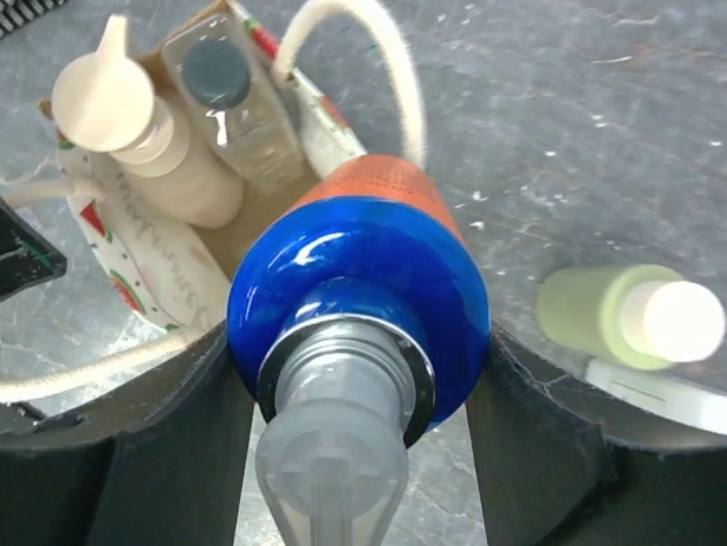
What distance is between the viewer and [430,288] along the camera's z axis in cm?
11.7

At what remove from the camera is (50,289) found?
45.4cm

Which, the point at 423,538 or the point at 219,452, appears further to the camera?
the point at 423,538

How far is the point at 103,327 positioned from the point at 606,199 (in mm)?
447

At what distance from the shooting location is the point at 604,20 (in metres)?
0.473

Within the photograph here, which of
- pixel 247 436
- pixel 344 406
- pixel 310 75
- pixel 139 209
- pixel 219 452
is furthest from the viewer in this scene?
pixel 310 75

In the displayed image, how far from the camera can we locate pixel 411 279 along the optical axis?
0.116 metres

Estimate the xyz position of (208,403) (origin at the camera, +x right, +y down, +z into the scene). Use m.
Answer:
(-0.027, 0.023, 0.097)

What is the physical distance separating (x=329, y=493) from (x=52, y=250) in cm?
27.0

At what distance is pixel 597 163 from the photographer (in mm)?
472

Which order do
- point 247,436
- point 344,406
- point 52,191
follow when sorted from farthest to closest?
point 52,191, point 247,436, point 344,406

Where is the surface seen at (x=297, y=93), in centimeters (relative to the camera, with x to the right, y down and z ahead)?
(-4.0, -11.0, 33.1)

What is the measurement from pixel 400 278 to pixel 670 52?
48.9 centimetres

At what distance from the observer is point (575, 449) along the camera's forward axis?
69 millimetres

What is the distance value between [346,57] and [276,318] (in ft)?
1.303

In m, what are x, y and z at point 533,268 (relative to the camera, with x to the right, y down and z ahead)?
(0.148, -0.004, 0.469)

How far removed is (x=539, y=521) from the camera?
0.083m

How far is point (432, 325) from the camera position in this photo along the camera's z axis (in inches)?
4.71

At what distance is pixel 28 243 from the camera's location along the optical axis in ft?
0.907

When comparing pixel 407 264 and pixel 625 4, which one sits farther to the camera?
pixel 625 4

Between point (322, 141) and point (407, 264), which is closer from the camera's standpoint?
point (407, 264)

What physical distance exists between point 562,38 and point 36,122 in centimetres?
46.0

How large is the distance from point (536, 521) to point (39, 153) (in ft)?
1.630
